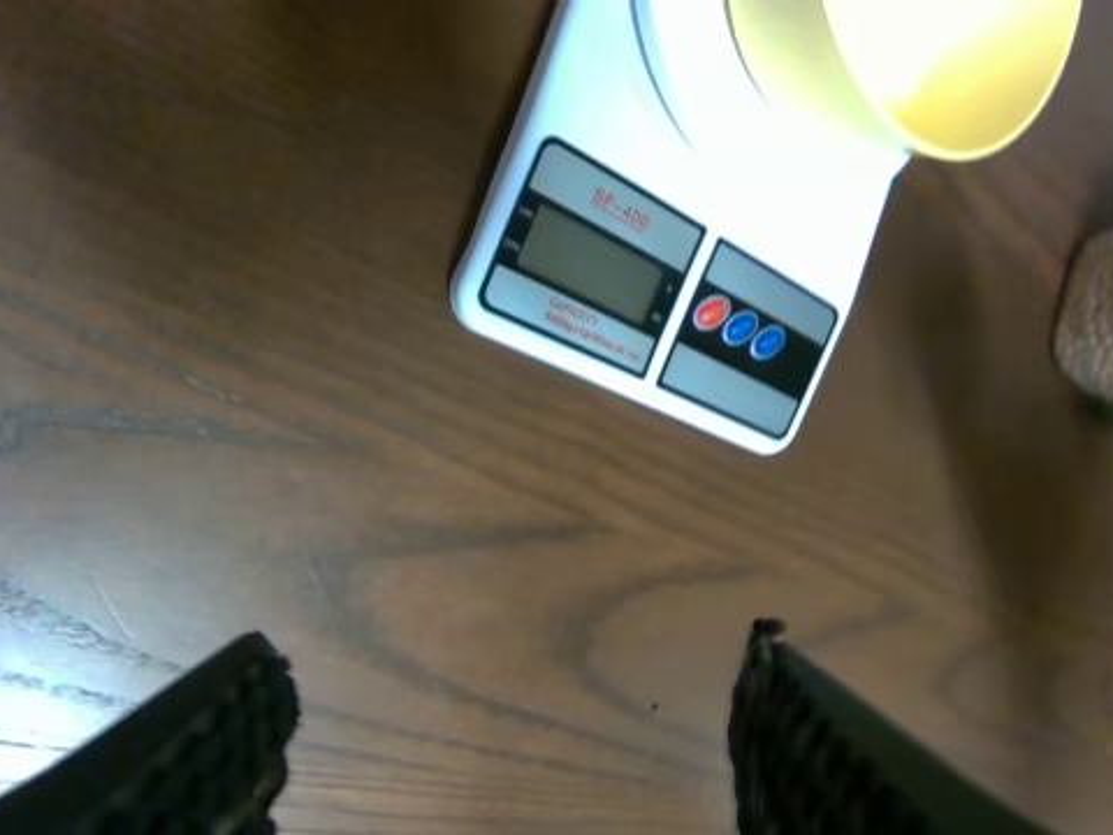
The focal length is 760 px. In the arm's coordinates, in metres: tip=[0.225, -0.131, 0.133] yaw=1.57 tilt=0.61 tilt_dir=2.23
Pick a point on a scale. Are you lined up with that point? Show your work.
Scale: at (659, 270)
Where the gripper would land if lowered straight down: (277, 488)
Gap right in the picture ≈ 0.119 m
Gap up in the picture ≈ 0.067 m
Picture right, in the arm's axes = (cos(yaw), sin(yaw)) = (cos(1.57), sin(1.57)) = (0.001, 1.000)
Picture up, in the arm's axes = (-sin(yaw), cos(yaw)) = (-1.000, 0.001)
Move = gap right × picture right + gap up × picture up = 0.119 × (0.001, 1.000) + 0.067 × (-1.000, 0.001) = (-0.067, 0.119) m
Target = tip + move = (0.225, -0.131) + (-0.067, 0.119) = (0.158, -0.012) m
Distance to move = √((-0.067)² + 0.119²) = 0.137 m
Lined up (within 0.02 m)? 0.137 ≥ 0.02, so no
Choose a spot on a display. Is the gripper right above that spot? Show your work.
Display: at (571, 256)
Where the gripper would land if lowered straight down: (277, 488)
Gap right in the picture ≈ 0.086 m
Gap up in the picture ≈ 0.070 m
Picture right, in the arm's axes = (cos(yaw), sin(yaw)) = (cos(1.57), sin(1.57)) = (0.001, 1.000)
Picture up, in the arm's axes = (-sin(yaw), cos(yaw)) = (-1.000, 0.001)
Move = gap right × picture right + gap up × picture up = 0.086 × (0.001, 1.000) + 0.070 × (-1.000, 0.001) = (-0.070, 0.086) m
Target = tip + move = (0.225, -0.131) + (-0.070, 0.086) = (0.155, -0.045) m
Distance to move = √((-0.070)² + 0.086²) = 0.111 m
Lined up (within 0.02 m)? 0.111 ≥ 0.02, so no
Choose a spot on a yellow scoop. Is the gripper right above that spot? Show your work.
Yellow scoop: at (926, 73)
Where the gripper would land if lowered straight down: (277, 488)
Gap right in the picture ≈ 0.207 m
Gap up in the picture ≈ 0.137 m
Picture right, in the arm's axes = (cos(yaw), sin(yaw)) = (cos(1.57), sin(1.57)) = (0.001, 1.000)
Picture up, in the arm's axes = (-sin(yaw), cos(yaw)) = (-1.000, 0.001)
Move = gap right × picture right + gap up × picture up = 0.207 × (0.001, 1.000) + 0.137 × (-1.000, 0.001) = (-0.137, 0.207) m
Target = tip + move = (0.225, -0.131) + (-0.137, 0.207) = (0.088, 0.076) m
Distance to move = √((-0.137)² + 0.207²) = 0.248 m
Lined up (within 0.02 m)? 0.248 ≥ 0.02, so no
